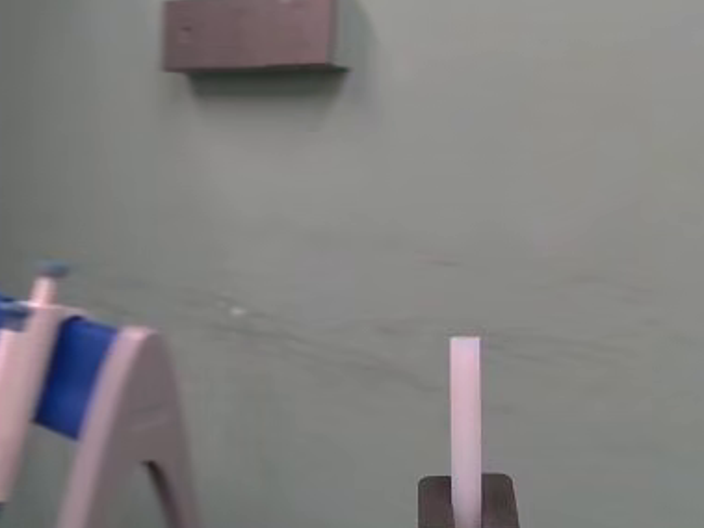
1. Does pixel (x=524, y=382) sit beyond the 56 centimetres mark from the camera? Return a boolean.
true
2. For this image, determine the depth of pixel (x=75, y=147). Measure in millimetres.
1072 millimetres
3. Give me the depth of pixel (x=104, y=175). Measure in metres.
1.038 metres
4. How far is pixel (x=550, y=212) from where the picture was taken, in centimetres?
67.5 centimetres
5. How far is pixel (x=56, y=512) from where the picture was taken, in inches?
44.4 inches
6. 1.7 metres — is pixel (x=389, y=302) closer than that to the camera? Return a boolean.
true
